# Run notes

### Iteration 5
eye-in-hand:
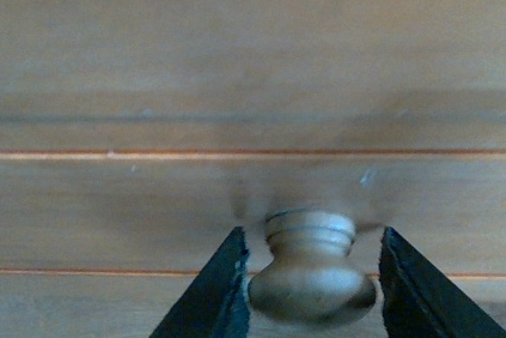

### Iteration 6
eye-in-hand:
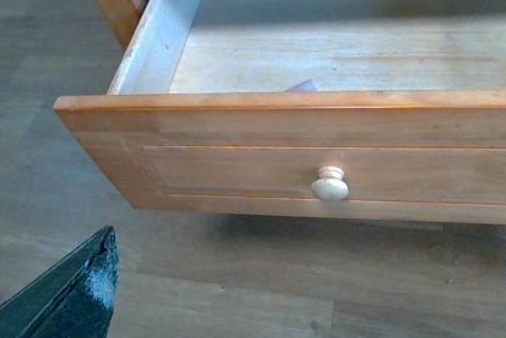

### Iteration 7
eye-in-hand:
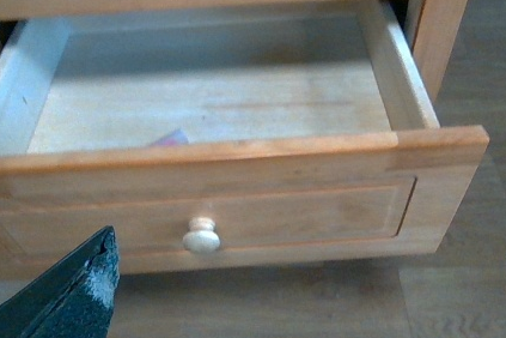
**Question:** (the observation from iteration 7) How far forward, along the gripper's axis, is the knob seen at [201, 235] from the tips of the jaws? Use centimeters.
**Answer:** 16.6 cm

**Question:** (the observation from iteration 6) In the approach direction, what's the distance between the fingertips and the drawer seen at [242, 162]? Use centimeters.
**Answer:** 20.7 cm

